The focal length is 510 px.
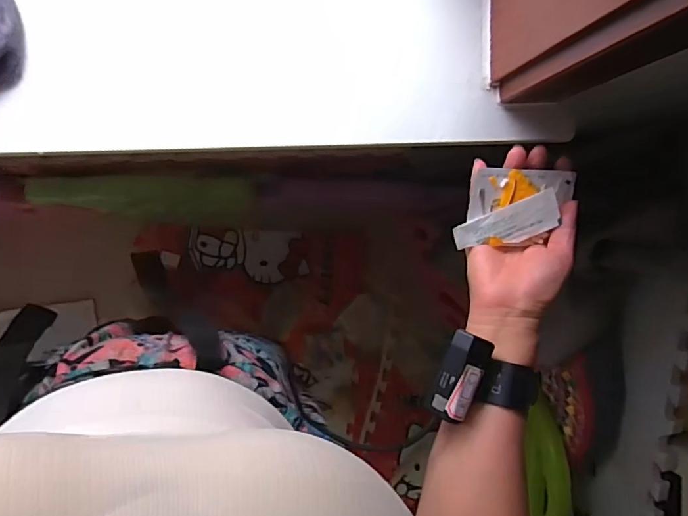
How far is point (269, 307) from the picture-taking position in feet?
4.377

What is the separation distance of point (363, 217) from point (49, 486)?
1260mm

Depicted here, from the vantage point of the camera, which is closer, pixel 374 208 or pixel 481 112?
pixel 481 112

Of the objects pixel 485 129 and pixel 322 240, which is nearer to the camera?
pixel 485 129

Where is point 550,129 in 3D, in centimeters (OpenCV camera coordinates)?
(17.8, -11.0, 43.5)

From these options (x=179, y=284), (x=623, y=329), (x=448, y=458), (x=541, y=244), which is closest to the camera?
(x=448, y=458)

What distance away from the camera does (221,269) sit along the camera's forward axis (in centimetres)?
134.0

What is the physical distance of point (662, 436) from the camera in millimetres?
808

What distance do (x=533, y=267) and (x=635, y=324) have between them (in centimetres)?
50.2

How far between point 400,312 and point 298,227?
14.87 inches

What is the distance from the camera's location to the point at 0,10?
36.0cm

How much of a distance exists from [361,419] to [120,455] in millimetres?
1308

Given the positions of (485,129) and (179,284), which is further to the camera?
(179,284)

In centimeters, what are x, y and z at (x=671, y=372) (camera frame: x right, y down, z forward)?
(51.0, 17.8, 78.6)

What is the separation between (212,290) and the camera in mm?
1323

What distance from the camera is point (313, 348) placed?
1.390 m

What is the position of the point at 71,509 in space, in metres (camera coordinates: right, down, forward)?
(-0.091, 0.084, 0.170)

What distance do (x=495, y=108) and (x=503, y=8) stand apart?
0.270 feet

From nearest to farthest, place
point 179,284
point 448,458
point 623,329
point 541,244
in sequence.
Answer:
point 448,458 → point 541,244 → point 623,329 → point 179,284

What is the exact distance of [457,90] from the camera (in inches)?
17.17

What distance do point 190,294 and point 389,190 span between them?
23.38 inches

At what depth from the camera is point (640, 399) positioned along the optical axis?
0.847 meters

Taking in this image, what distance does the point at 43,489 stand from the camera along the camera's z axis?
0.171 metres
